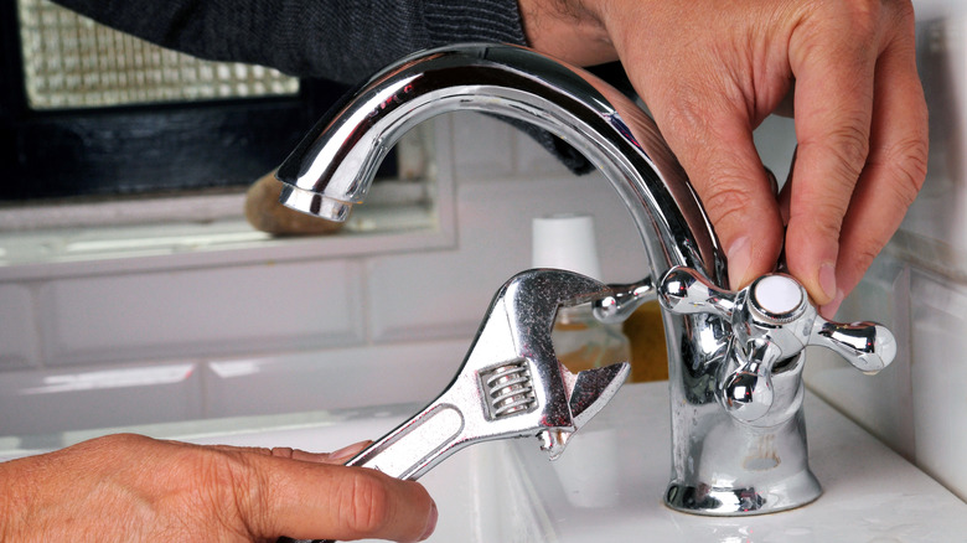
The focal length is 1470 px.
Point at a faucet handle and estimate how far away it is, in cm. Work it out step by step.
Pixel: (770, 334)
Endpoints: (658, 299), (889, 361)
Size in pixels = √((889 − 658)² + (361 − 299)²) = 239 px
Real size ≈ 7.0 cm
Distance = focal length × real size ÷ size in pixels = 1470 × 7.0 ÷ 239 = 43.1 cm
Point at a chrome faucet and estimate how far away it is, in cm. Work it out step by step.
Pixel: (678, 247)
Endpoints: (396, 63), (817, 485)
Size in pixels = √((817 − 396)² + (485 − 63)²) = 596 px
Real size ≈ 18.6 cm
Distance = focal length × real size ÷ size in pixels = 1470 × 18.6 ÷ 596 = 45.9 cm
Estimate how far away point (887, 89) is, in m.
0.445
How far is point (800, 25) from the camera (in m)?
0.428
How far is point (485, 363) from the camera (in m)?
0.464
